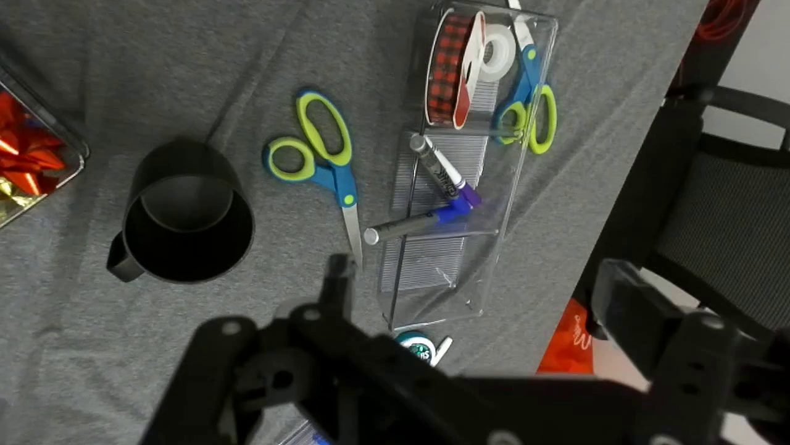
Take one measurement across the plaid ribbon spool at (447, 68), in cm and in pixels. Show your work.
Physical size ≈ 2.5 cm
Edge pixels: (431, 65), (460, 71)
Size in the image = √((460 − 431)² + (71 − 65)²) = 30 px
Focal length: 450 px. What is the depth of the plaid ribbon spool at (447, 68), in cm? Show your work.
Distance from the camera = focal length × physical size ÷ size in the image = 450 × 2.5 ÷ 30 = 37.5 cm
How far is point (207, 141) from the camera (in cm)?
38.6
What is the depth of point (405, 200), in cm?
49.9
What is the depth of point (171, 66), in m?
0.353
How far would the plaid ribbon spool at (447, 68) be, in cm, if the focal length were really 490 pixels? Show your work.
Distance from the camera = focal length × physical size ÷ size in the image = 490 × 2.5 ÷ 30 = 40.8 cm
